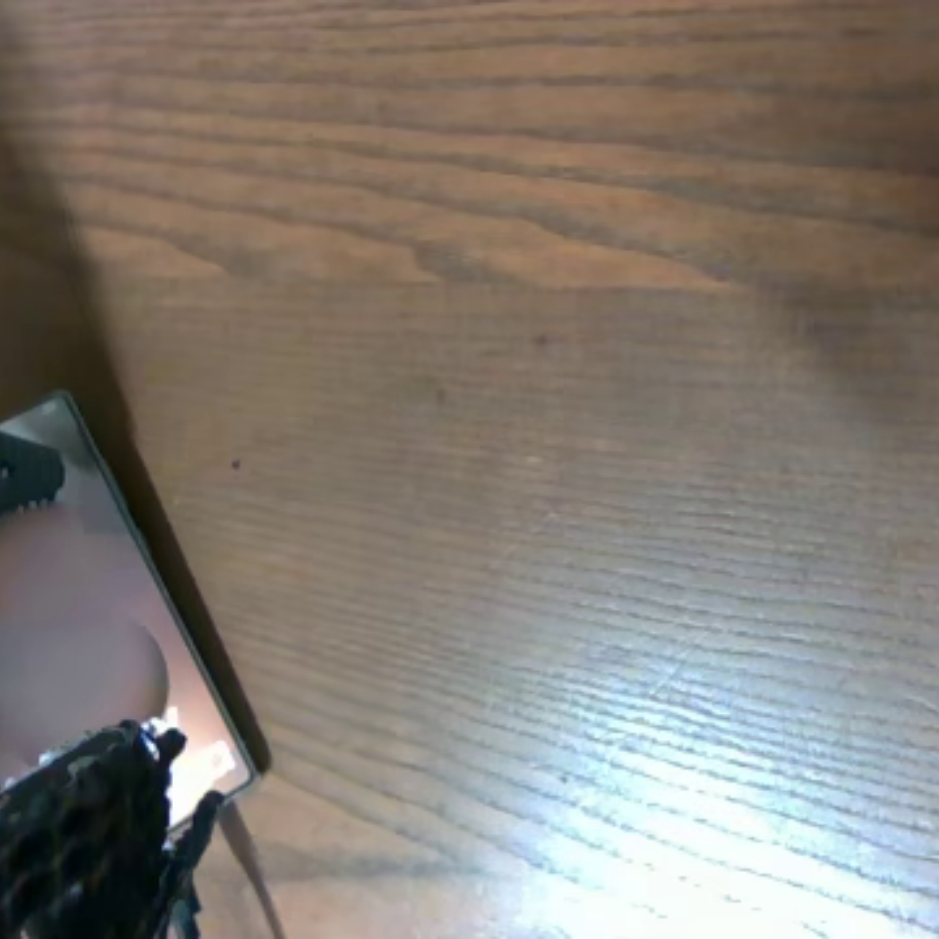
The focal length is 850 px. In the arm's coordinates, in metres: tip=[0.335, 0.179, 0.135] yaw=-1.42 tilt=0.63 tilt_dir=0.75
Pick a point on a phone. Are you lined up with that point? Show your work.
Phone: at (56, 629)
Going straight down, the gripper lands at: (762, 638)
Error right in the image: about -0.243 m
Error up in the image: about -0.008 m
Image right, in the arm's axes = (cos(yaw), sin(yaw)) = (cos(-1.42), sin(-1.42)) = (0.150, -0.989)
Image up, in the arm's axes = (-sin(yaw), cos(yaw)) = (0.989, 0.150)
Move = error right * image right + error up * image up = -0.243 * (0.150, -0.989) + (-0.008) * (0.989, 0.150) = (-0.044, 0.239) m
Goal = tip + move = (0.335, 0.179) + (-0.044, 0.239) = (0.291, 0.418) m
Length of the move = sqrt((-0.044)^2 + 0.239^2) = 0.243 m
Lined up (within 0.02 m)? 0.243 >= 0.02, so no
